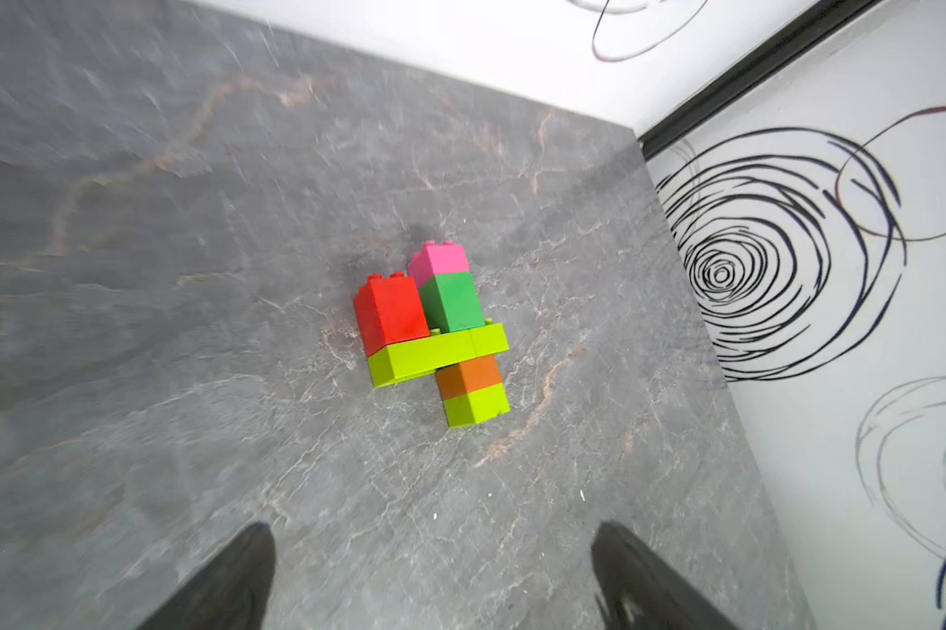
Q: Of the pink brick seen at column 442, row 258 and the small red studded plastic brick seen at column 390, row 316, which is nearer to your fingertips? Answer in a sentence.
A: Out of the pink brick seen at column 442, row 258 and the small red studded plastic brick seen at column 390, row 316, the TCP is closer to the small red studded plastic brick.
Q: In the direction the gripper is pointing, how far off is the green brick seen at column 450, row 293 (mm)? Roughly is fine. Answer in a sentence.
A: Looking down the gripper's axis, the fingertips are behind the green brick seen at column 450, row 293 by 178 mm.
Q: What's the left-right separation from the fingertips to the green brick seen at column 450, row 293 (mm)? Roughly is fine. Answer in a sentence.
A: The side-to-side move that centers the gripper on the green brick seen at column 450, row 293 is 11 mm right.
